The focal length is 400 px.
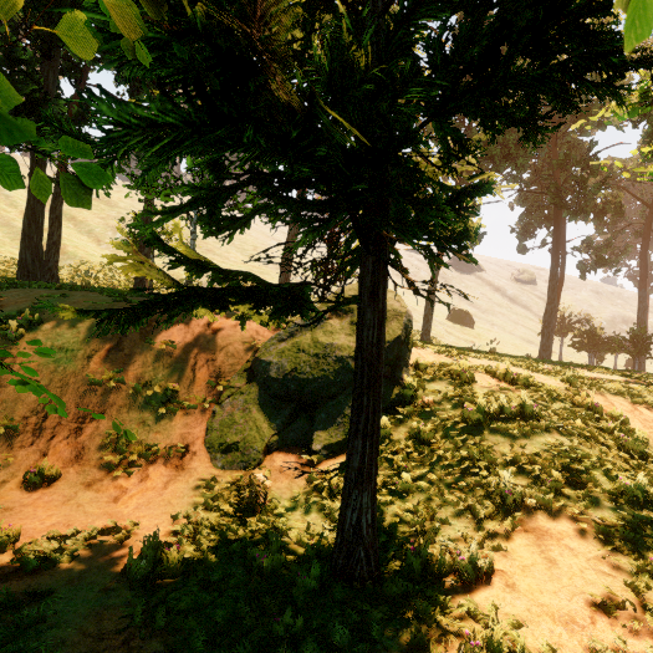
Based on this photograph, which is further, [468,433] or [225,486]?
[468,433]

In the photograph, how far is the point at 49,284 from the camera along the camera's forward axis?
1546cm

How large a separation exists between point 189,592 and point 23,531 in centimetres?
317

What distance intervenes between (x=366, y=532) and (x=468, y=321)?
178ft

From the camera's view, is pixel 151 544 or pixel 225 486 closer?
pixel 151 544

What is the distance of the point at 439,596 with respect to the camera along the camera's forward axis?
478 centimetres

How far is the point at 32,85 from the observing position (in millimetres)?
15934

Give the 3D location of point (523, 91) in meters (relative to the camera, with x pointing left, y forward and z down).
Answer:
(-2.21, 4.56, -2.63)

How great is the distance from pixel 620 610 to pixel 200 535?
5680 mm

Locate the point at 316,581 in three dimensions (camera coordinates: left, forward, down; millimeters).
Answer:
(126, 5027, 3310)

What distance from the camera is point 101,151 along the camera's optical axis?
3.02 metres

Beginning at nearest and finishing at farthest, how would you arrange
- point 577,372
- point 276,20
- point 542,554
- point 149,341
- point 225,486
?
point 276,20 < point 542,554 < point 225,486 < point 149,341 < point 577,372

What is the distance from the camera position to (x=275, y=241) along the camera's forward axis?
68.4m

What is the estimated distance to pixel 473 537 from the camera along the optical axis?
6.05m

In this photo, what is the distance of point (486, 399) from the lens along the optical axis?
31.1 feet

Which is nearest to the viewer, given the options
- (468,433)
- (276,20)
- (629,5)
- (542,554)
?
(629,5)

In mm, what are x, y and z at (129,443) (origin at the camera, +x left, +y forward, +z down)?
(4310, 8695, 2583)

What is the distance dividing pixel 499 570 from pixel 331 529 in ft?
8.59

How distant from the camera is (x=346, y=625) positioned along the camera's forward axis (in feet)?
14.0

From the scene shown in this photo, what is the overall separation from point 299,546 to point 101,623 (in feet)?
9.28

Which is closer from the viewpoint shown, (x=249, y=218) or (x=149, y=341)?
(x=249, y=218)

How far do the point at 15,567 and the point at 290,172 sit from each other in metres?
5.86

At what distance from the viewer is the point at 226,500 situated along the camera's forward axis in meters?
7.35
